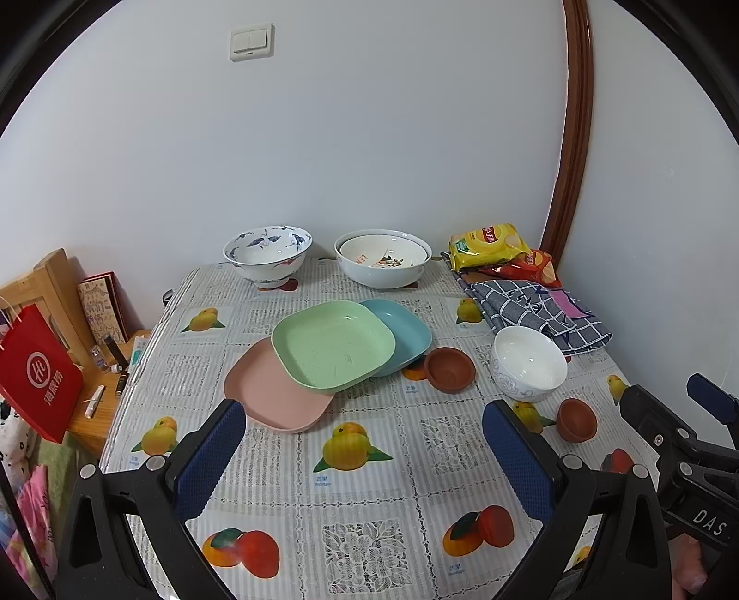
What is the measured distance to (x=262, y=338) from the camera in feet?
1.402

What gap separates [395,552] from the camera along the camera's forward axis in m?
0.208

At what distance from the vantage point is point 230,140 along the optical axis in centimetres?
46.6

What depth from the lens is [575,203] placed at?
0.584 meters

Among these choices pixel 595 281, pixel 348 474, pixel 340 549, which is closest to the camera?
pixel 340 549

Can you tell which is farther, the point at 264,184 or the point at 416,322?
the point at 264,184

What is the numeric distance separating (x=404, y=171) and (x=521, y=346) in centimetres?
44.4

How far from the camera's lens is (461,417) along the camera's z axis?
13.31 inches

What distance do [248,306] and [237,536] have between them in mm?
387

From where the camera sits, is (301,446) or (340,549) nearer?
(340,549)

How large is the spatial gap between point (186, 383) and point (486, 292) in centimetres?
52.0

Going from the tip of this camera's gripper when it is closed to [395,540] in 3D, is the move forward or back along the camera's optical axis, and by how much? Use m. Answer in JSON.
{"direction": "forward", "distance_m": 0.088}

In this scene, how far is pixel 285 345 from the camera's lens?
368 mm

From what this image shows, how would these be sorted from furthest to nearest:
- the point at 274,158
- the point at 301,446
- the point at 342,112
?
the point at 274,158
the point at 342,112
the point at 301,446

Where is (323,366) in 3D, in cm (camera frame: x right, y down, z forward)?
(-5.2, 5.7, 35.5)

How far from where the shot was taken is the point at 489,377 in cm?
39.2

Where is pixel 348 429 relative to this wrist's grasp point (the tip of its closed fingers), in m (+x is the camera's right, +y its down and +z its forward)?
(-0.020, 0.094, 0.190)

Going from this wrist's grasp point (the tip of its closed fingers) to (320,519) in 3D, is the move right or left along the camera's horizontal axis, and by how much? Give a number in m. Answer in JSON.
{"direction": "left", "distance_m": 0.044}

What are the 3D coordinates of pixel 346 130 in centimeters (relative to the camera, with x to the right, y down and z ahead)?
(-3.8, -40.0, 50.0)

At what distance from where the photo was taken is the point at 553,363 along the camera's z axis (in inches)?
14.03

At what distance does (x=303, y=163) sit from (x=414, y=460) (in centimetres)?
58.2

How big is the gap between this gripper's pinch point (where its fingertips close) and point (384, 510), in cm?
19.7

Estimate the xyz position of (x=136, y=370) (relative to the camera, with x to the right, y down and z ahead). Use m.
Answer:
(-0.377, 0.081, 0.351)

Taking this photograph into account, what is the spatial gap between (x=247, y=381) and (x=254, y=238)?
1.165ft

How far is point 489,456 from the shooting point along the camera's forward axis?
29.1cm

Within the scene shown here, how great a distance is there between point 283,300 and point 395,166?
37.9 cm
